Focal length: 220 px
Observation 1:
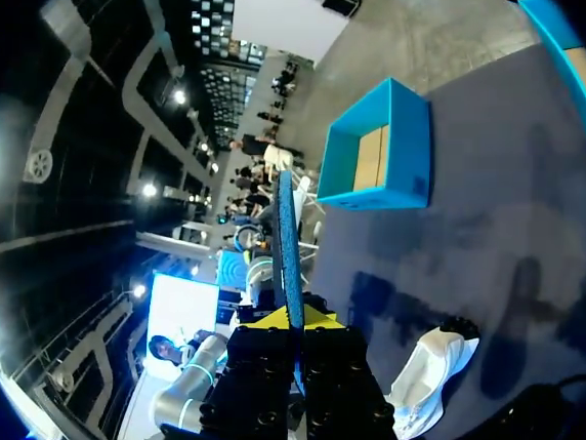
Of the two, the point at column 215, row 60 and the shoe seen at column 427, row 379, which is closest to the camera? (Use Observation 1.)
shoe seen at column 427, row 379

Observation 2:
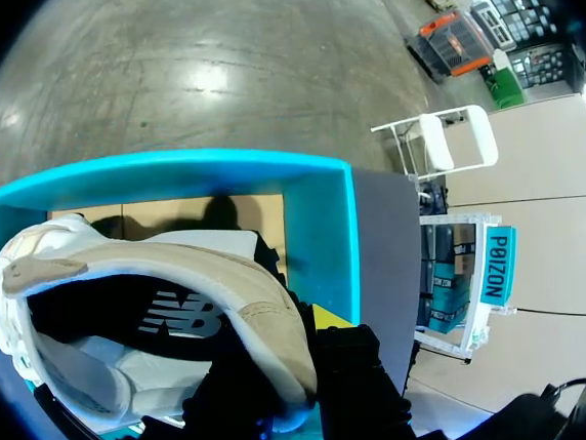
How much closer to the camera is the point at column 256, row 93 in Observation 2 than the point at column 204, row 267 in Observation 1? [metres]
4.51

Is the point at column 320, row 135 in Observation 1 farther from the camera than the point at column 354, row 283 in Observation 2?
Yes

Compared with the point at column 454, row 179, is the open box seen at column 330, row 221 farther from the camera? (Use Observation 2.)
No

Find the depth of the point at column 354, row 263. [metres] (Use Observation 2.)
0.16

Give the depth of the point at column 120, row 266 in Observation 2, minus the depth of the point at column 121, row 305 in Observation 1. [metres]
-4.67

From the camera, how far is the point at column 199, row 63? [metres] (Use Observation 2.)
0.96

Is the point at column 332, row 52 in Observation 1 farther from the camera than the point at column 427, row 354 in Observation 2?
Yes

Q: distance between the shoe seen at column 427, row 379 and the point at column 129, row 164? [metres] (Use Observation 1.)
6.70

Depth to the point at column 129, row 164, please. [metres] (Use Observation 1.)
4.57

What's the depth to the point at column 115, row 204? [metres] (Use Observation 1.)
4.34

